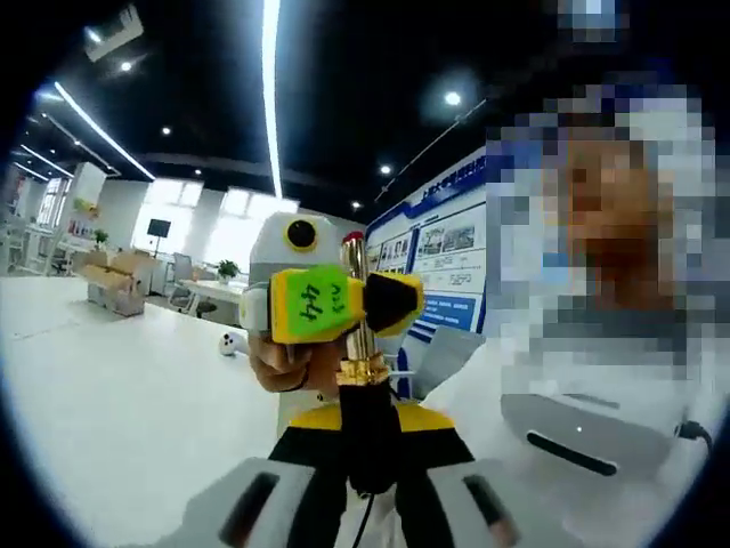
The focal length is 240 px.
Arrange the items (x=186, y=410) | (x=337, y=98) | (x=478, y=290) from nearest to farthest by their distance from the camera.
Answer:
(x=186, y=410)
(x=478, y=290)
(x=337, y=98)

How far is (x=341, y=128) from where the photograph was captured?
8.504 ft

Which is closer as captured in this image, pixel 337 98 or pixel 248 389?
pixel 248 389

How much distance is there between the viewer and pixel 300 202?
194.61 inches

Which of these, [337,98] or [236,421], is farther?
[337,98]

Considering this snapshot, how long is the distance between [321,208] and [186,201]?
10.531 feet

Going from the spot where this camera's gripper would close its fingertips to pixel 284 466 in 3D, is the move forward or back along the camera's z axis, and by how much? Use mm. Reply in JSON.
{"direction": "back", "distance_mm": 69}

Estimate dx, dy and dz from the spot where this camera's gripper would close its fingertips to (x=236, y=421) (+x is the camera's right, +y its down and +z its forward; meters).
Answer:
(-0.194, 0.145, 0.148)

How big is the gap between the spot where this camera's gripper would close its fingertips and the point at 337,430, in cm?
4.6

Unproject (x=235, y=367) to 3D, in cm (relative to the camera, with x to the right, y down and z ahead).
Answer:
(-30.8, 17.9, 46.4)

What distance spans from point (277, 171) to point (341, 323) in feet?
12.764

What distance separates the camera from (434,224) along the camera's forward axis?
2592 mm

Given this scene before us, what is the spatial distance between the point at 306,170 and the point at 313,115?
4.619 feet

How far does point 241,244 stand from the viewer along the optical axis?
432.7cm

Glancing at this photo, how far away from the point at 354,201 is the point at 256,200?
2143mm

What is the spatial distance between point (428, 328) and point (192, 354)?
1.947m

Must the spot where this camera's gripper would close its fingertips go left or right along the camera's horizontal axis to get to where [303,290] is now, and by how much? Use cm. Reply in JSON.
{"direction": "left", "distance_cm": 2.0}

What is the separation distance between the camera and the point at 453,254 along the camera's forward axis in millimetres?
2113

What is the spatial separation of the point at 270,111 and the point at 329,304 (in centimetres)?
273.1

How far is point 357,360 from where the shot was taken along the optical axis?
88mm

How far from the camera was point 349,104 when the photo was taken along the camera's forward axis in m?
2.144

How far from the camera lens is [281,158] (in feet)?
10.913

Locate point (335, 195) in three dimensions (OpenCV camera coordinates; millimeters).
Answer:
(-696, -1834, 4497)

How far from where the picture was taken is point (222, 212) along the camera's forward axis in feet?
13.823

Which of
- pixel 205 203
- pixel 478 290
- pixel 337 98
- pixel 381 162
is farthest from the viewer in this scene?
pixel 205 203

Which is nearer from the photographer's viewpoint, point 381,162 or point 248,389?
point 248,389

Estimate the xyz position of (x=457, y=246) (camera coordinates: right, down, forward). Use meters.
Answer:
(0.796, -0.387, 2.081)
